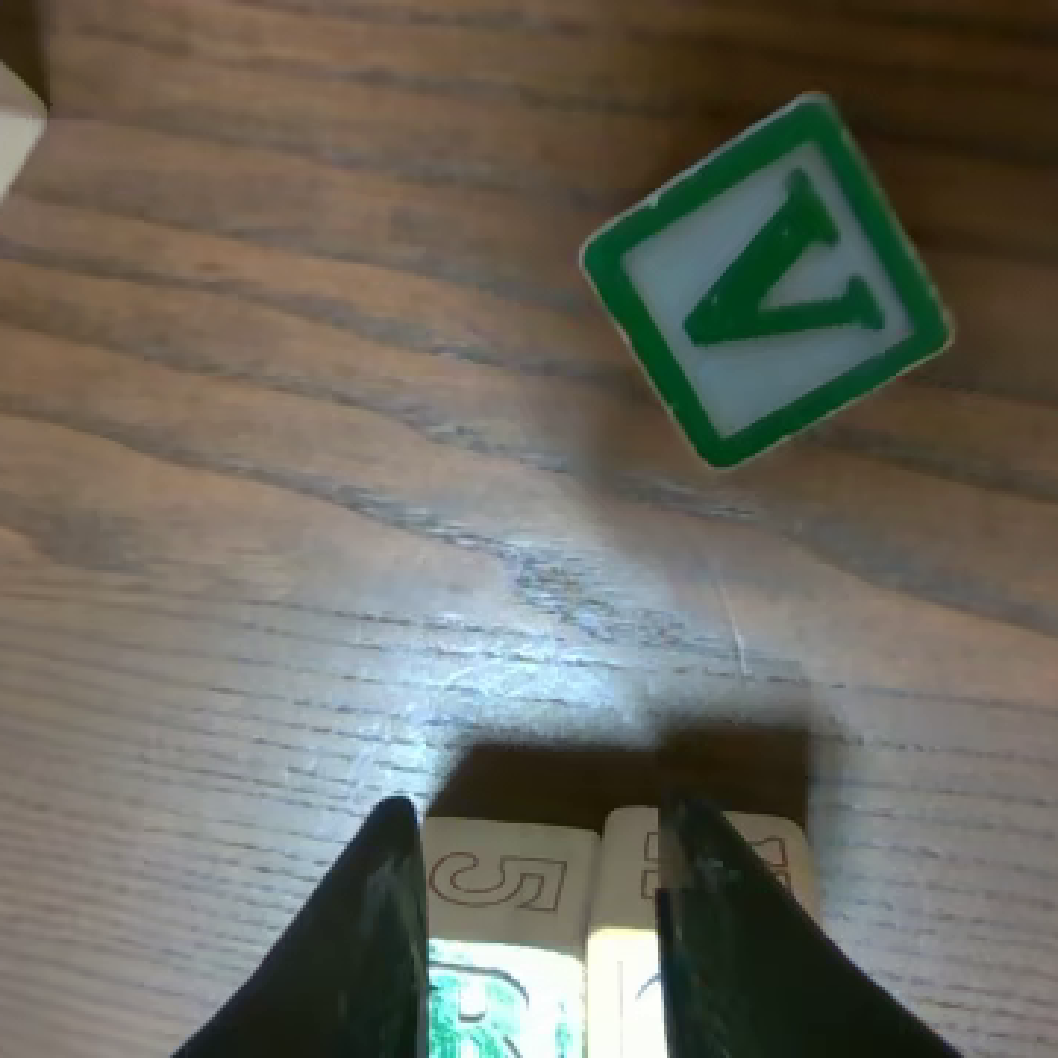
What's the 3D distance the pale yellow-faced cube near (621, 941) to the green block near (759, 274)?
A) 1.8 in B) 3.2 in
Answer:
B)
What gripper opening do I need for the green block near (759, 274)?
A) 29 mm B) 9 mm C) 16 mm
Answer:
A)
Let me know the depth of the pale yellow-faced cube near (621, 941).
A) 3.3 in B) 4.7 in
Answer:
B)
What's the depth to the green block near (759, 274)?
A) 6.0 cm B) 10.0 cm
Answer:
B)
